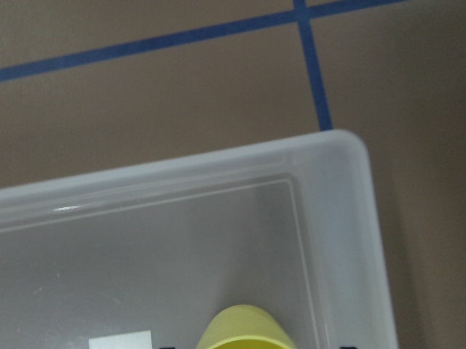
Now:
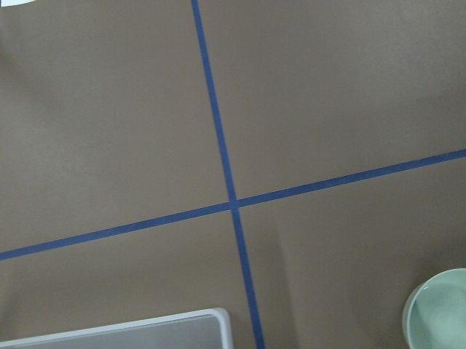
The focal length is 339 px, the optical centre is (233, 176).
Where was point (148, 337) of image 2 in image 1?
[173, 213]
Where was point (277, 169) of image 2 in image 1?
out of view
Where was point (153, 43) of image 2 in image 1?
out of view
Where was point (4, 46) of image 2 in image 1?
out of view
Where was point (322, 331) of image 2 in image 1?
[434, 197]
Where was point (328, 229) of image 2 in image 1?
[446, 54]
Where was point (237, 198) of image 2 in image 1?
[307, 4]
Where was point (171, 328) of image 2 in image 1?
[210, 199]
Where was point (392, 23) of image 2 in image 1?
out of view
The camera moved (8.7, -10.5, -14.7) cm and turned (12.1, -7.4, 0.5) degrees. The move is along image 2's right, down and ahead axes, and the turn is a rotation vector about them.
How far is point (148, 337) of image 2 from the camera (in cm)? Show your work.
Same point in image 1: (173, 213)
Lens distortion: small
With the camera's turn undone = (173, 213) rotated by (-12.1, 7.4, -0.5) degrees = (216, 288)
Shift in x = 216 - 148 = 68 px
Pixels from centre = 216 - 233 = -17 px
Depth = (focal length × move right - pixels from centre × move ahead) / shift = (339 × 8.7 - (-17) × (-14.7)) / 68 = (2949.3 - 249.9) / 68 = 2699.4 / 68 = 39.7 cm
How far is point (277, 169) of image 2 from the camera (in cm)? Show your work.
Same point in image 1: out of view, so can't triangulate
Estimated depth ≈ 42.8 cm
